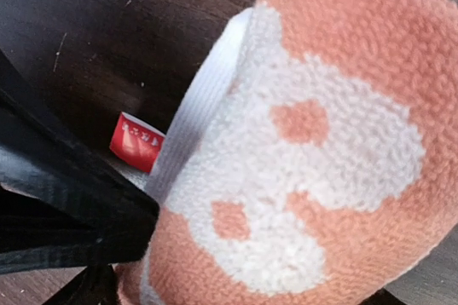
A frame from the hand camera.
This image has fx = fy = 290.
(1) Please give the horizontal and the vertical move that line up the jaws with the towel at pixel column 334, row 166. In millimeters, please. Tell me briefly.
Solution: Shift it 21 mm right and 59 mm up.
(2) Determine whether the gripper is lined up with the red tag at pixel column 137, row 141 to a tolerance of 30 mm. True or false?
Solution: false
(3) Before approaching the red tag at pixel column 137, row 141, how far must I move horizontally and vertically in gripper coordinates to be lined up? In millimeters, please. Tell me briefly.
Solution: Shift 28 mm left and 42 mm up.
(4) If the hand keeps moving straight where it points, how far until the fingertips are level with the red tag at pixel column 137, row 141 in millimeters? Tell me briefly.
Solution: About 23 mm.
